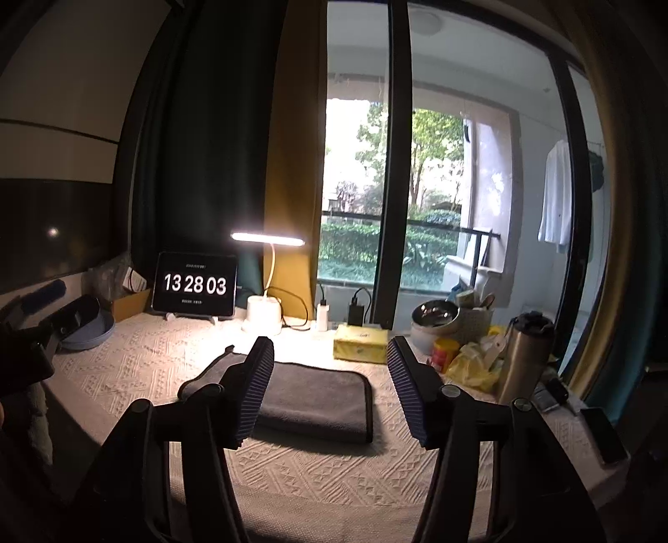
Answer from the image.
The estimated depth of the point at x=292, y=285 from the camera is 68.3cm.
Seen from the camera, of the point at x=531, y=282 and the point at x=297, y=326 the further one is the point at x=531, y=282.
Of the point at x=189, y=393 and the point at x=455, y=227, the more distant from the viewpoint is the point at x=455, y=227.
